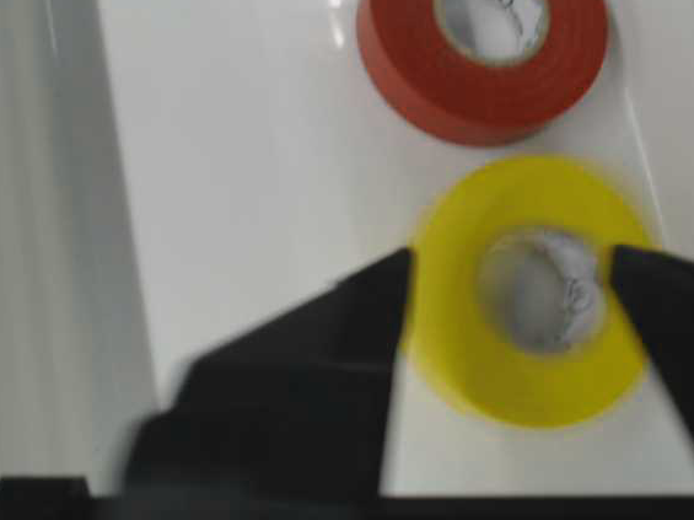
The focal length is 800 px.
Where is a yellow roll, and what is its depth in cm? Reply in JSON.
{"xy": [478, 369], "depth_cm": 20.9}
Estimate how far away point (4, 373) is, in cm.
17.6
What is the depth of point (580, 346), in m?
0.219
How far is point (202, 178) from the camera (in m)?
0.233
